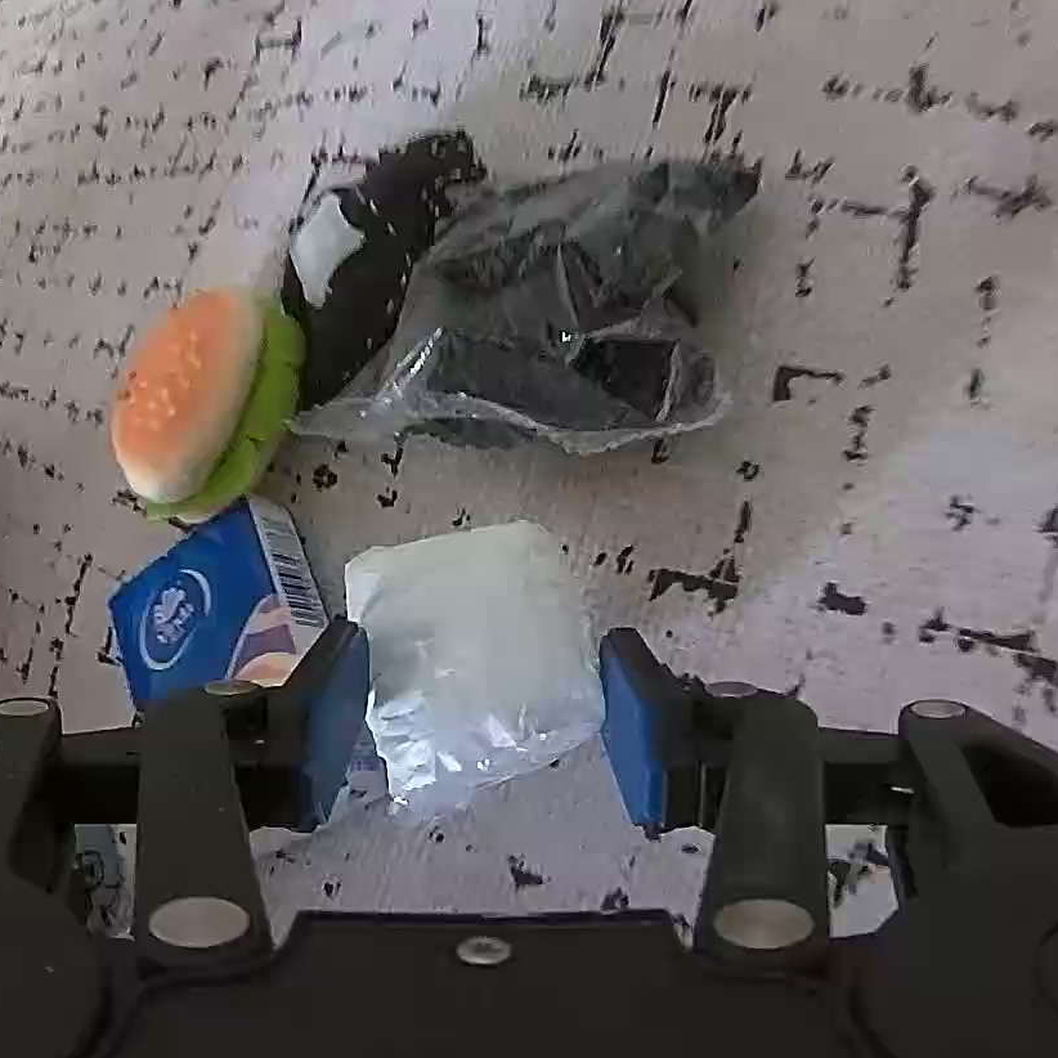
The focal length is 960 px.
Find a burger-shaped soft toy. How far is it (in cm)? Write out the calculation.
Position in the image: (209, 388)
Endpoints: (150, 514), (255, 293)
Size in pixels = √((255 - 150)² + (514 - 293)²) = 245 px
True size ≈ 5.8 cm
Depth = focal length · true size / size in pixels = 960 · 5.8 / 245 = 22.7 cm
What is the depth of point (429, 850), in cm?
18.1
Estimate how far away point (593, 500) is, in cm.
19.1
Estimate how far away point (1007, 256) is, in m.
0.167
